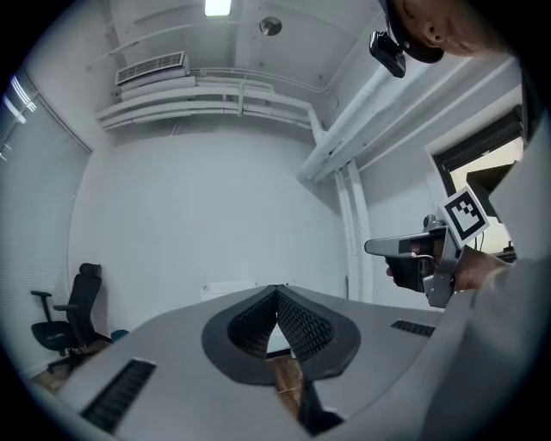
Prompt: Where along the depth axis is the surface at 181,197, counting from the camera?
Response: Estimated at 115.8 cm.

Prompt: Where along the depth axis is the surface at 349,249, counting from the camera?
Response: Estimated at 113.1 cm.

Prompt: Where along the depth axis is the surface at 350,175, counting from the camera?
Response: Estimated at 111.7 cm.

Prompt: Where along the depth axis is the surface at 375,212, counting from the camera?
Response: Estimated at 110.3 cm.

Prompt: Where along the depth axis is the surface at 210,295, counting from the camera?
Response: Estimated at 66.1 cm.

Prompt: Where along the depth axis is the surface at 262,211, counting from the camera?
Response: Estimated at 133.9 cm.

